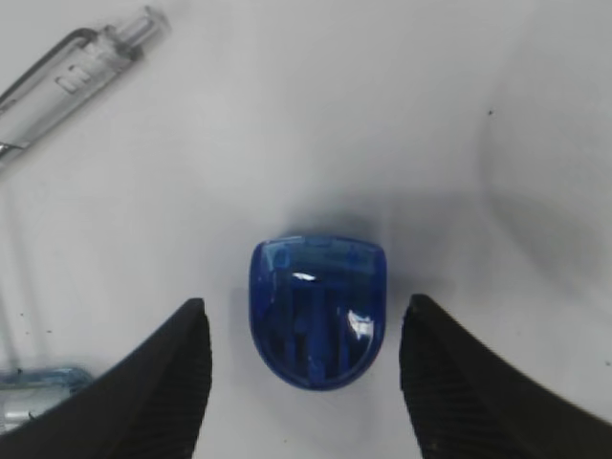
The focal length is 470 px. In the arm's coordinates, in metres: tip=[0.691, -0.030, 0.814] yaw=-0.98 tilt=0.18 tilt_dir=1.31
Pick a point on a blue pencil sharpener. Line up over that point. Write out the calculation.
Blue pencil sharpener: pixel (317, 287)
Spot straight below the gripper: (303, 306)
Offset right in the image ≈ 0.003 m
Offset up in the image ≈ 0.005 m
Image right, in the arm's axes = (cos(yaw), sin(yaw)) = (cos(-0.98), sin(-0.98)) = (0.557, -0.830)
Image up, in the arm's axes = (-sin(yaw), cos(yaw)) = (0.830, 0.557)
Move = offset right × image right + offset up × image up = 0.003 × (0.557, -0.830) + 0.005 × (0.830, 0.557) = (0.006, 0.000) m
New position = tip + move = (0.691, -0.030) + (0.006, 0.000) = (0.697, -0.030) m
Distance to move = √(0.006² + 0.000²) = 0.006 m
Lined up already (within 0.02 m)? 0.006 < 0.02, so yes
